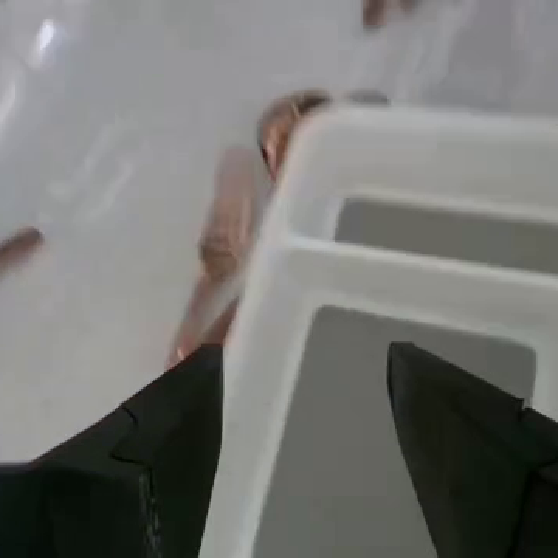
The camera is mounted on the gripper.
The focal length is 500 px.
Operator: Is the white divided tray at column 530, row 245 positioned to the left or right of the gripper in this frame?
Robot: That's right.
Operator: Along the approach direction, how far is the white divided tray past the fingertips?
Robot: Close to 120 millimeters.
